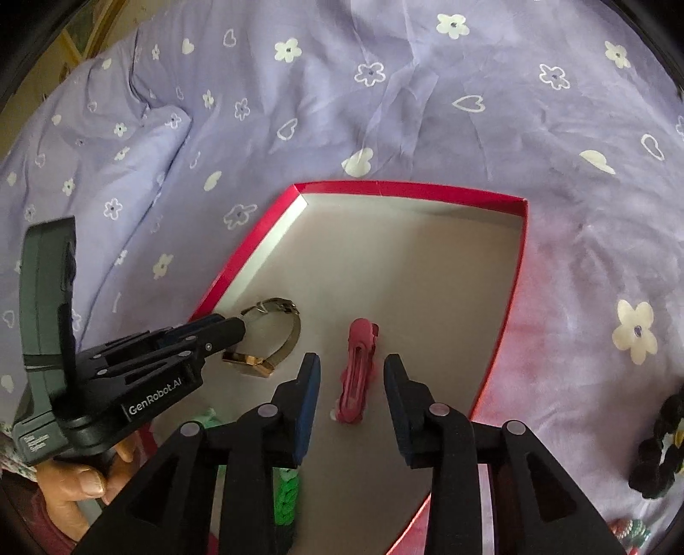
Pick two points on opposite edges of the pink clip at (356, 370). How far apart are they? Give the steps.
Actual size: about 1.4 cm
Edges: (345, 369), (371, 373)
Apparent size = sqrt((371 - 345)^2 + (373 - 369)^2) = 26 px
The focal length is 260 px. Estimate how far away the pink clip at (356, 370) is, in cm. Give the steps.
Distance from the camera = focal length * actual size / apparent size = 260 * 1.4 / 26 = 14.0 cm
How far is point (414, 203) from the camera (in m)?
0.185
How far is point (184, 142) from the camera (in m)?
0.462
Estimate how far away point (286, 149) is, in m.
0.302
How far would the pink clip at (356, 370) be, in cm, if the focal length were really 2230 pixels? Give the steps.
Distance from the camera = focal length * actual size / apparent size = 2230 * 1.4 / 26 = 120.1 cm
